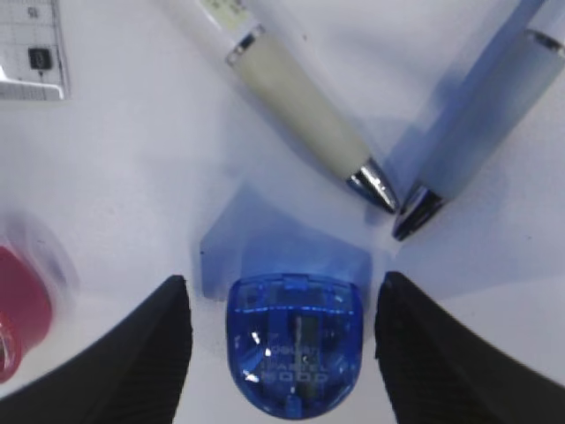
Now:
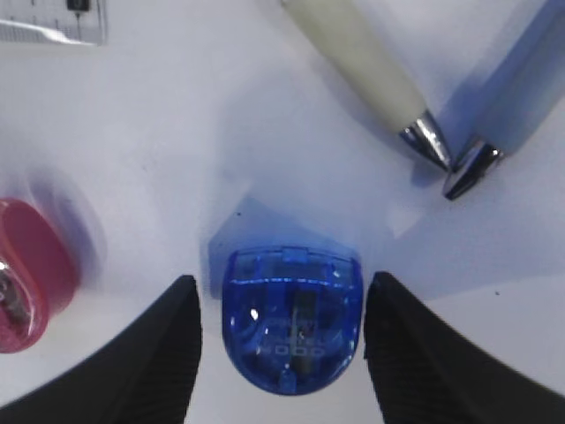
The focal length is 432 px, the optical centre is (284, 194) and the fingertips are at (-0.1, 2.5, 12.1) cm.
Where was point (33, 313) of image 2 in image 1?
[7, 350]
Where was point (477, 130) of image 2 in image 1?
[420, 176]
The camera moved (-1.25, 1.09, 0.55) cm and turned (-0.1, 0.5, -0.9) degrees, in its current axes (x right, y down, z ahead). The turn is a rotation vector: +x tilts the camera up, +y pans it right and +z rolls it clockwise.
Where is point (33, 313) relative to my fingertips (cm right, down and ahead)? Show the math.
Match in image 1: (7, 350)
Lens distortion: small
Corrected for the turn = (7, 350) rotated by (0.1, -0.5, 0.9) degrees = (-1, 346)
Shift in x = -1 − 33 = -34 px
Pixels from centre = -1 − 284 = -285 px
Depth = (focal length × move right − pixels from centre × move ahead) ÷ shift = (432 × (-1.25) − (-285) × 0.55) ÷ (-34) = (-540 − (-156.75)) ÷ (-34) = -383.25 ÷ (-34) = 11.3 cm
Right of the camera = (x − centre x) × depth ÷ focal length = (33 − 284) × 11.3 ÷ 432 = -6.6 cm
Down from the camera = (y − centre y) × depth ÷ focal length = (313 − 194) × 11.3 ÷ 432 = 3.1 cm
From the fingertips = (right, down, depth) − fingertips = (-6.6, 3.1, 11.3) − (-0.1, 2.5, 12.1) = (-6.5, 0.6, -0.8) cm
Between the fingers? no
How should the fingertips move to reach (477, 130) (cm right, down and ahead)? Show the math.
Match in image 1: (420, 176)
Lens distortion: small
Corrected for the turn = (420, 176) rotated by (0.1, -0.5, 0.9) degrees = (416, 177)
Shift in x = 416 − 477 = -61 px
Pixels from centre = 416 − 284 = 132 px
Depth = (focal length × move right − pixels from centre × move ahead) ÷ shift = (432 × (-1.25) − 132 × 0.55) ÷ (-61) = (-540 − 72.6) ÷ (-61) = -612.6 ÷ (-61) = 10.0 cm
Right of the camera = (x − centre x) × depth ÷ focal length = (477 − 284) × 10.0 ÷ 432 = 4.5 cm
Down from the camera = (y − centre y) × depth ÷ focal length = (130 − 194) × 10.0 ÷ 432 = -1.5 cm
From the fingertips = (right, down, depth) − fingertips = (4.5, -1.5, 10.0) − (-0.1, 2.5, 12.1) = (4.6, -4.0, -2.1) cm
Between the fingers? no
